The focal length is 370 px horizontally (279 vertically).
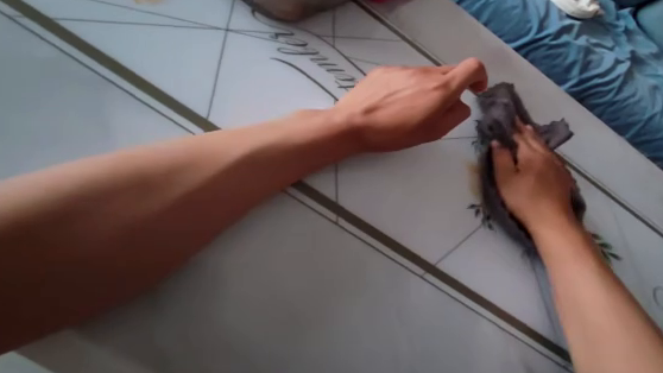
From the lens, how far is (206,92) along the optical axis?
0.964ft

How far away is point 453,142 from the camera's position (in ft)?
1.23

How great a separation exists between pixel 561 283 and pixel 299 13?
0.40 metres

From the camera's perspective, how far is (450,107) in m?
0.27

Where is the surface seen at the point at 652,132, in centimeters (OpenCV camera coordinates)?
(77.3, -16.5, 75.2)

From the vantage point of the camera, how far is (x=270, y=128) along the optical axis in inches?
10.09

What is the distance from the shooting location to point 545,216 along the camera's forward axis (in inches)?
12.69

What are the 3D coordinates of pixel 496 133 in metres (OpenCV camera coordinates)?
(0.174, -0.073, 0.361)

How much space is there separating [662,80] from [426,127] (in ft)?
3.38

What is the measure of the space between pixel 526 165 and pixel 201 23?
13.31 inches

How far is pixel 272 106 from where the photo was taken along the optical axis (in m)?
0.31

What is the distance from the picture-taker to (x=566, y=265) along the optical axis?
30.7cm

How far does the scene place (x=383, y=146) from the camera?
0.28 m

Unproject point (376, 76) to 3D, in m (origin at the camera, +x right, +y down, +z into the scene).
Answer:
(0.036, -0.116, 0.281)

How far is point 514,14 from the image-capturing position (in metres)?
0.67

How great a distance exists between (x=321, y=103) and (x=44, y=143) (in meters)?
0.18

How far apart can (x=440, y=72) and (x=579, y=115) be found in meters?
0.35

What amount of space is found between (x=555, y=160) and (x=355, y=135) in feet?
0.75
